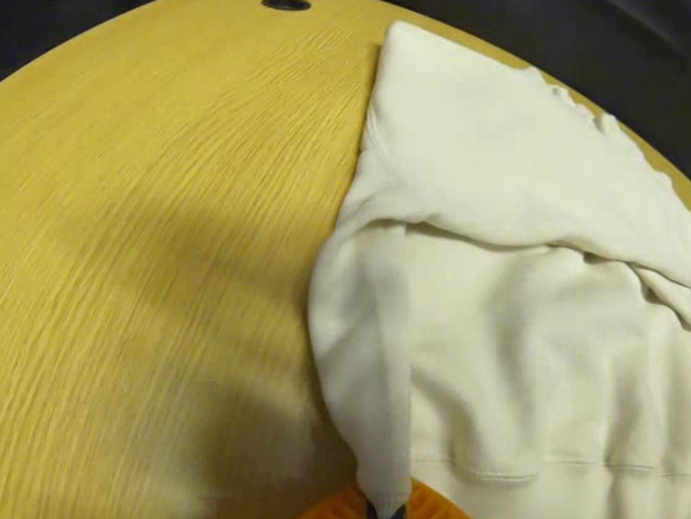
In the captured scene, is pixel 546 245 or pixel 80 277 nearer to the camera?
pixel 80 277

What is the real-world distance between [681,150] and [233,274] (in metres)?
0.678

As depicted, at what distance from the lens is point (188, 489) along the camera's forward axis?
0.131 m

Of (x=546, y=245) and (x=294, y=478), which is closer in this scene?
(x=294, y=478)

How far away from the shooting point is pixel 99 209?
7.40 inches

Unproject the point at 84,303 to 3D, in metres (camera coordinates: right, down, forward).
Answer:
(-0.125, 0.017, 0.161)

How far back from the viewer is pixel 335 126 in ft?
0.866

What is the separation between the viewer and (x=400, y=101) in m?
0.271

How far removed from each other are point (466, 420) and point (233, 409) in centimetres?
10.4

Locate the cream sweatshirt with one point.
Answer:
(521, 362)

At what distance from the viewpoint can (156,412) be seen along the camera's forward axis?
0.146 m

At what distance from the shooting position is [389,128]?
0.255 metres

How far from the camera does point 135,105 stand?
0.769 feet

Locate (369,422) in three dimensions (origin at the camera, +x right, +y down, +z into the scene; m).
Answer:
(0.008, 0.068, 0.137)

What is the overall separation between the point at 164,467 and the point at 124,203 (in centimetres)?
15.1

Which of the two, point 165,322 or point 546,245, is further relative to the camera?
point 546,245

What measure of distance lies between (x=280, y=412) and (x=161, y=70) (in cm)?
29.2

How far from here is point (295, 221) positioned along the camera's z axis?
0.213m
